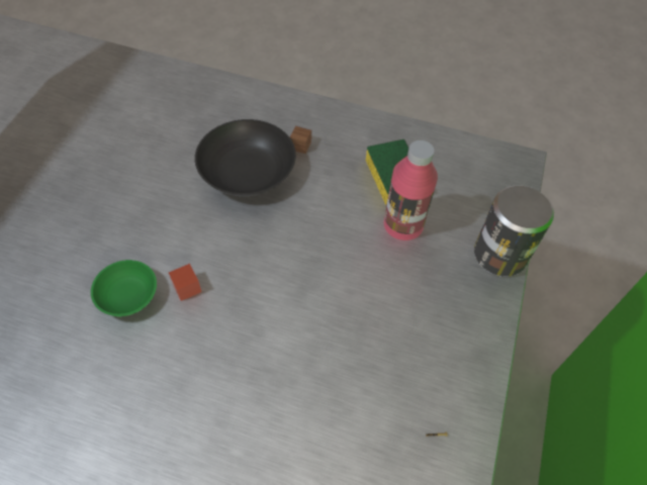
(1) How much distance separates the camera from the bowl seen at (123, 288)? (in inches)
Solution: Approx. 30.4 in
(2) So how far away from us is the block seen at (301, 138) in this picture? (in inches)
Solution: Approx. 35.4 in
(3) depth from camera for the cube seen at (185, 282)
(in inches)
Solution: Approx. 29.6 in
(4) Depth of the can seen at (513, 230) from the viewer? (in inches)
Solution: Approx. 28.3 in
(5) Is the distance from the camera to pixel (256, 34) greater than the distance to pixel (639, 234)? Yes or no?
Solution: Yes
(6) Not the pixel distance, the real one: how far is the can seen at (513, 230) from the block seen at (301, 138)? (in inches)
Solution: Approx. 13.7 in
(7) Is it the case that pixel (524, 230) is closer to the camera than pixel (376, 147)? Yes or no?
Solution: Yes
